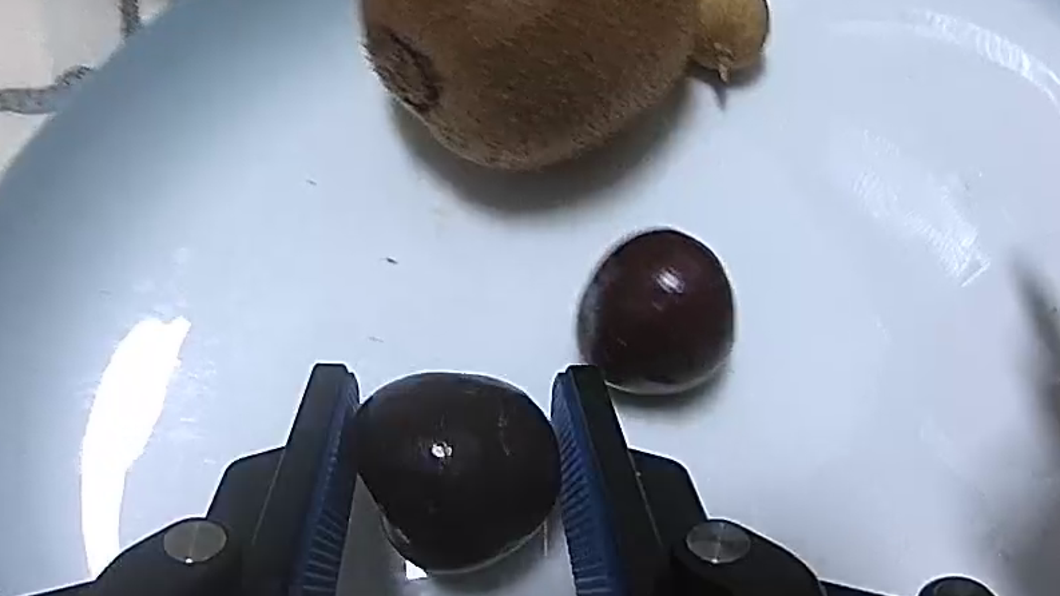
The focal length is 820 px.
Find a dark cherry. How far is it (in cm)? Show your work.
Location: (459, 463)
Edges: (377, 507), (548, 419)
Apparent size = √((548 - 377)² + (507 - 419)²) = 192 px
Physical size ≈ 2.6 cm
Distance from the camera = focal length × physical size / apparent size = 820 × 2.6 / 192 = 11.1 cm
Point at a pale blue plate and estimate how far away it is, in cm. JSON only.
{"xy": [145, 235], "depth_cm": 15.3}
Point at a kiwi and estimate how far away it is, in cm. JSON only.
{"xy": [528, 2], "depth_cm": 12.6}
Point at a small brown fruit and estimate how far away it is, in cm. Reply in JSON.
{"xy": [729, 15], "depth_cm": 16.0}
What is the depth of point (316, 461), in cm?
9.2
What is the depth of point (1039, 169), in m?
0.157
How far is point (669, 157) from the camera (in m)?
0.164
